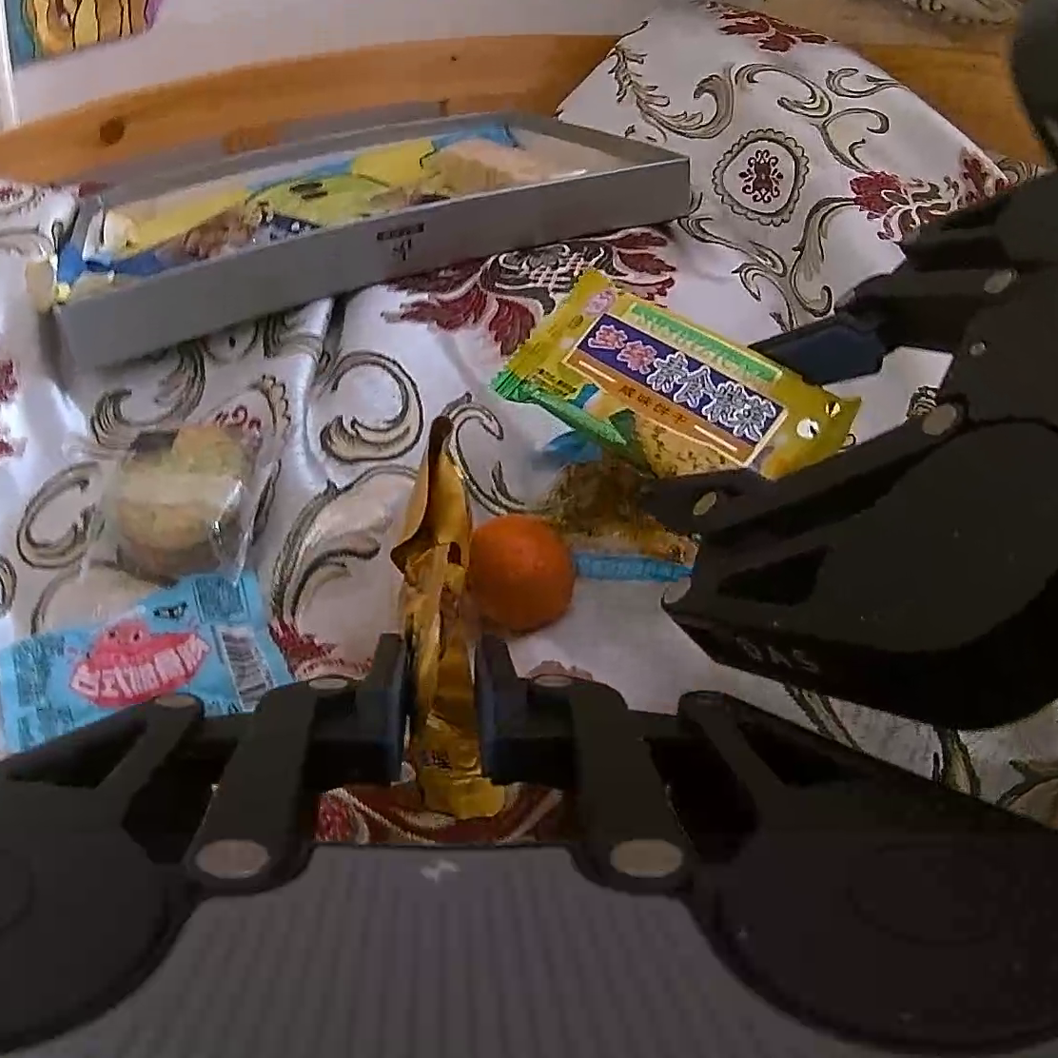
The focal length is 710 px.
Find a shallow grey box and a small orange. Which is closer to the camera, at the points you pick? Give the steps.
Shallow grey box: pixel (622, 184), depth ~ 35.5 cm
Small orange: pixel (521, 575), depth ~ 20.9 cm
Compare the depths: 20.9 < 35.5
Answer: small orange
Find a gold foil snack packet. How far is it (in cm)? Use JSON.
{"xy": [664, 394], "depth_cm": 20.4}
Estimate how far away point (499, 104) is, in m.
0.55
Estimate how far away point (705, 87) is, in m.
0.42
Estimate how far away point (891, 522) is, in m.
0.09
